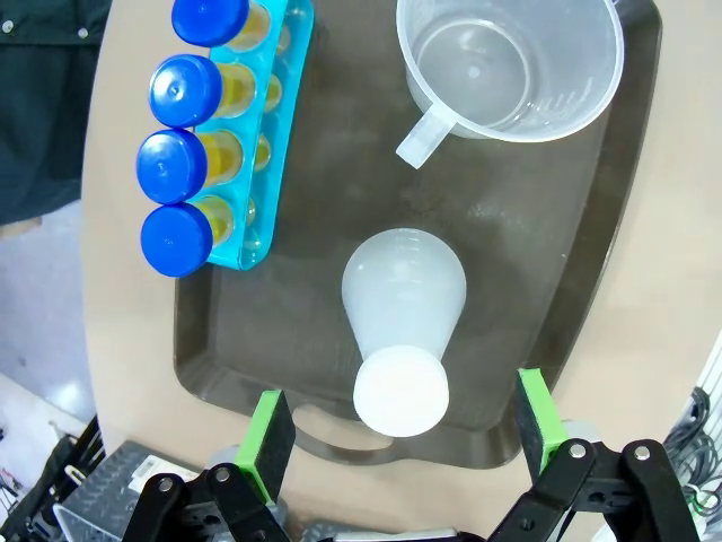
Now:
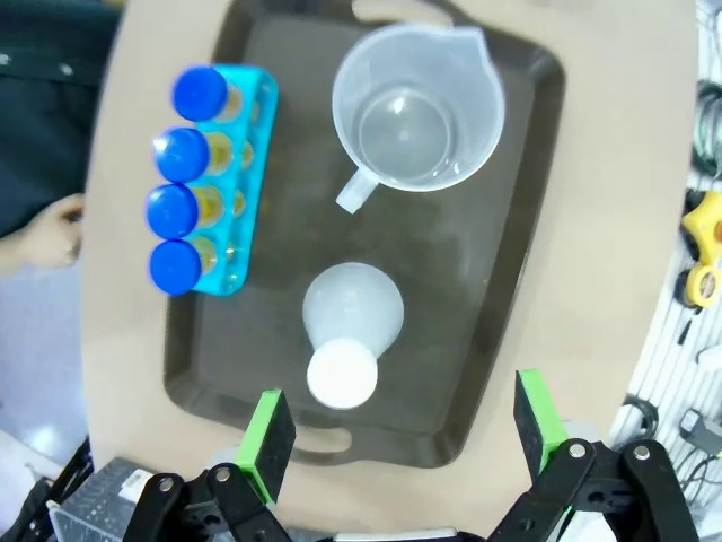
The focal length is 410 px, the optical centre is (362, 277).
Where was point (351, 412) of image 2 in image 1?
hidden
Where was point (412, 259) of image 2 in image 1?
[478, 226]
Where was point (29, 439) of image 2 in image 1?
[53, 397]
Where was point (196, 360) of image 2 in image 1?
[214, 340]
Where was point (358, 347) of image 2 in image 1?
[427, 358]
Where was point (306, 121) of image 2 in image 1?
[349, 52]
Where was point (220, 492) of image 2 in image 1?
on the gripper
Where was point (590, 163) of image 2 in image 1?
[682, 125]
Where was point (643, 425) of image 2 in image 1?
[693, 413]
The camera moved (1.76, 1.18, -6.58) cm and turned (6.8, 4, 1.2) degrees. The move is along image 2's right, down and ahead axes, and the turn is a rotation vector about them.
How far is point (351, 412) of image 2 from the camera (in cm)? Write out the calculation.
Match in image 1: hidden, so can't triangulate
Estimated depth ≈ 37.5 cm
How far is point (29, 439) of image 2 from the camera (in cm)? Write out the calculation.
Match in image 1: (53, 397)
Lens distortion: too large to triangulate
Estimated depth ≈ 149.0 cm
